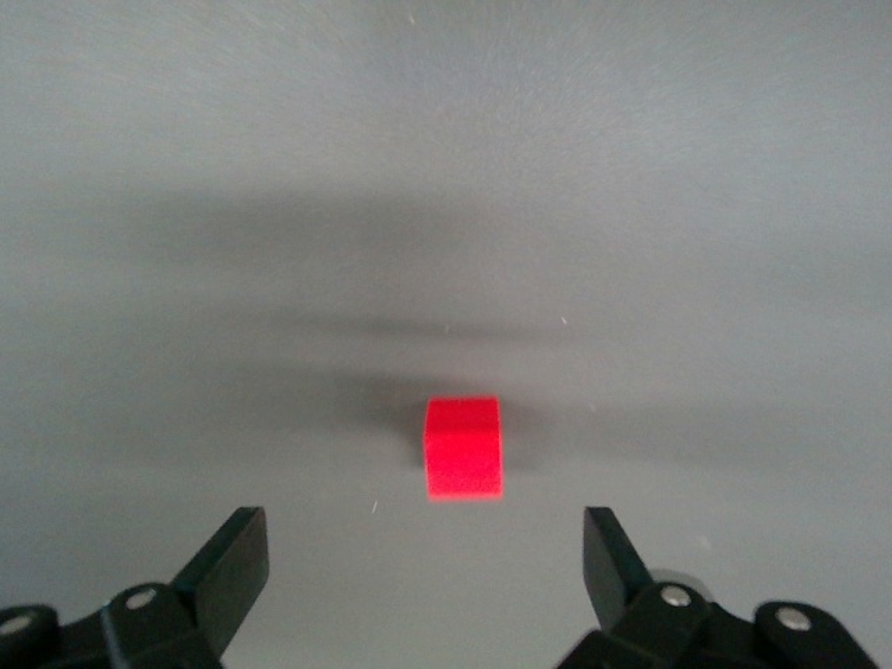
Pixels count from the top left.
- Determine whether the cube at x=462, y=448 is narrower than 2 inches.
= yes
- Actual length of the cube at x=462, y=448, please. Measure in inches. Digits only.
= 1.9
